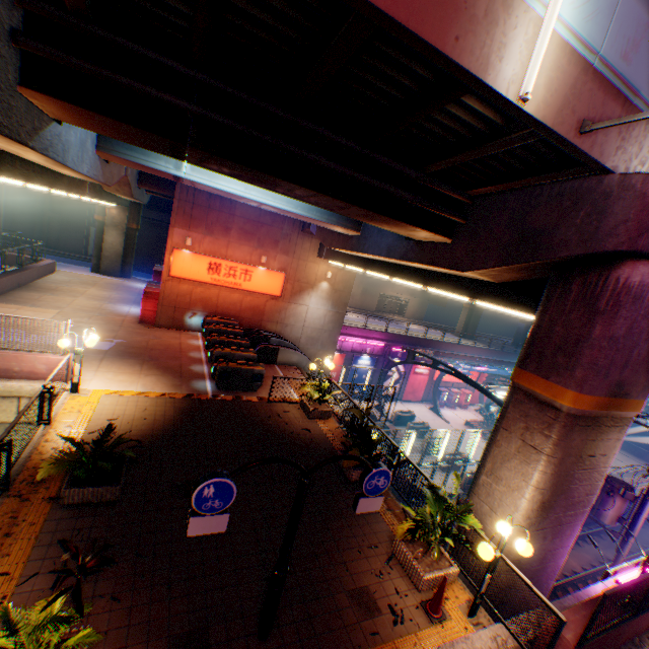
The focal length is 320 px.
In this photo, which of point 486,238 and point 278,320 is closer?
point 486,238

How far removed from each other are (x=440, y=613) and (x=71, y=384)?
40.9 ft

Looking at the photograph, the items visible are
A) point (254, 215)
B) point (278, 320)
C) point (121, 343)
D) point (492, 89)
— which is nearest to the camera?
point (492, 89)

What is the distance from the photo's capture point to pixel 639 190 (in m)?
5.75

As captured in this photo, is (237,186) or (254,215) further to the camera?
(254,215)

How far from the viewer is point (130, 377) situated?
1257 centimetres

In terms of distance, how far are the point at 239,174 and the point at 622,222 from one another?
7.88 meters

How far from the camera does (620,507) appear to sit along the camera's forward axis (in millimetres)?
12141

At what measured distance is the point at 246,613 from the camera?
5.70 metres

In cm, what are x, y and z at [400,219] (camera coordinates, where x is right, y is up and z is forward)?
(200, 277, 857)

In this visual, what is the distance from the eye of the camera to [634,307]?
640 centimetres

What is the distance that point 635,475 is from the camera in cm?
3145

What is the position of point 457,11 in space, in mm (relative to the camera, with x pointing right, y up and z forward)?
(1697, 3981, 4129)

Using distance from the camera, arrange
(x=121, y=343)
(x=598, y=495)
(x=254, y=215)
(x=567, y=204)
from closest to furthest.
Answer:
(x=567, y=204)
(x=598, y=495)
(x=121, y=343)
(x=254, y=215)

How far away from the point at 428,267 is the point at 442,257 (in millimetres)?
948

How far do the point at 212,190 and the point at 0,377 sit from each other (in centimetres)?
932

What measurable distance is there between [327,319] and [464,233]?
15109 millimetres

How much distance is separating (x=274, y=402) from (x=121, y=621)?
8.49 meters

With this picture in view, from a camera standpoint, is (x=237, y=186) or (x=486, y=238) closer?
(x=486, y=238)

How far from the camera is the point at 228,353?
1498 cm

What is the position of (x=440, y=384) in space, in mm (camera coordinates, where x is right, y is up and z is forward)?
(12971, -6740, 36250)

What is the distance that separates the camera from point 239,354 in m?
15.2

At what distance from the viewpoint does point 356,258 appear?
17047 mm
